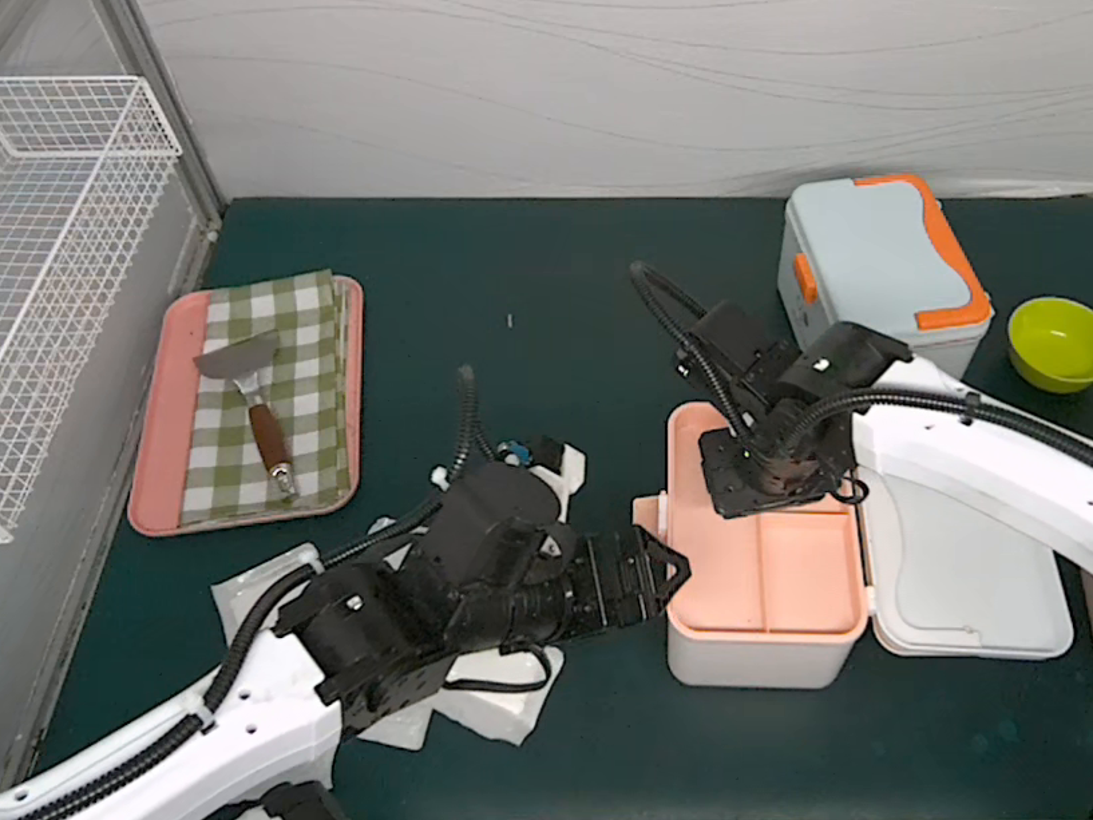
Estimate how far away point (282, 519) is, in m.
0.938
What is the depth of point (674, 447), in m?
0.864
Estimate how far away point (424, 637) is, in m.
0.552
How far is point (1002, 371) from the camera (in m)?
1.075
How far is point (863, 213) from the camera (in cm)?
102.7
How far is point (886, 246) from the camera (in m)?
0.992
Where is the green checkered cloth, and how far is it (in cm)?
(307, 385), 105.0 cm
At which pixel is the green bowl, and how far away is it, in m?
(1057, 343), 1.086 m
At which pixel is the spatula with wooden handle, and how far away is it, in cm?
(257, 352), 108.2 cm
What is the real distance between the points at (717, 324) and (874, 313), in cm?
30.2
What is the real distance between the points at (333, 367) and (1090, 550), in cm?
80.0
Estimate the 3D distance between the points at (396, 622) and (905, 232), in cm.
65.9
